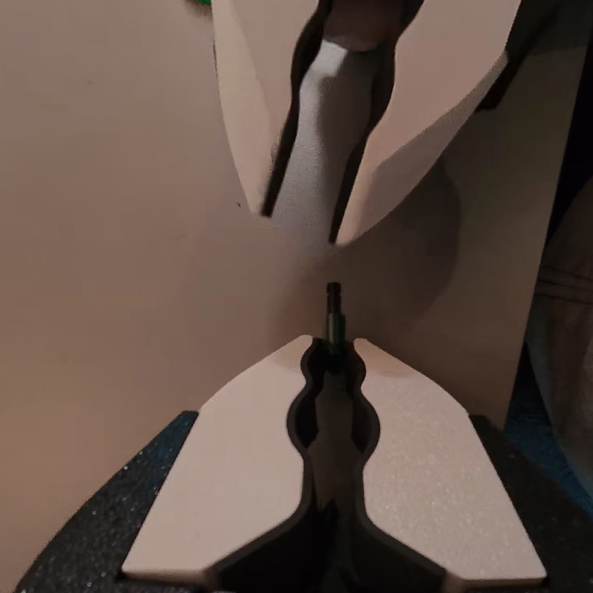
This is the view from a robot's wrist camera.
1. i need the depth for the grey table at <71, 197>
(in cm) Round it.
Maybe 20 cm.
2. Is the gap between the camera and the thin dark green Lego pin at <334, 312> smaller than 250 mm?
yes
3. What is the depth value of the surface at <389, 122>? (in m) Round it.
0.10 m or so.
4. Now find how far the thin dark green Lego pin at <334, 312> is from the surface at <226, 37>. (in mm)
Best guess: 73 mm.
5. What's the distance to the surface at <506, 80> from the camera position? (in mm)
The camera is 175 mm from the surface at <506, 80>.
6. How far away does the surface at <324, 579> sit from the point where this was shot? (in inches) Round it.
Close to 5 in.
